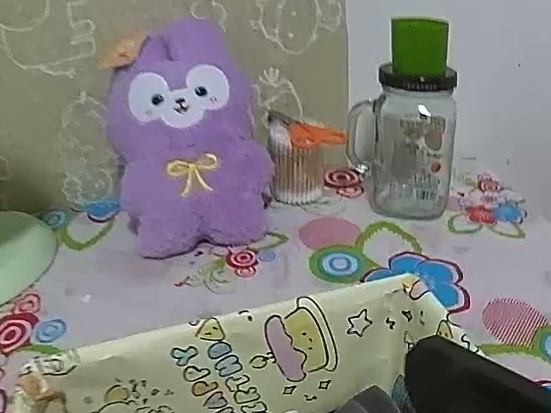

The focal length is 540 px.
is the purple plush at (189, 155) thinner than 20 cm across yes
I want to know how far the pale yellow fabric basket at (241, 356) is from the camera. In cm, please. 24.9 cm
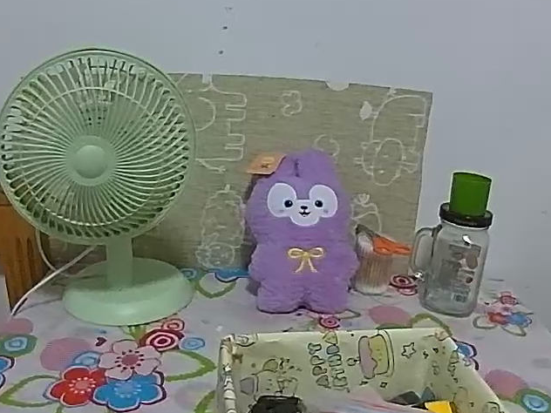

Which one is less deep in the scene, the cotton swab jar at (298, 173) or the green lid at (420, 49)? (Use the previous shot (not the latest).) the green lid
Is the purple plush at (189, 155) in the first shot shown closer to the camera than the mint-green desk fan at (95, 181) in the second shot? yes
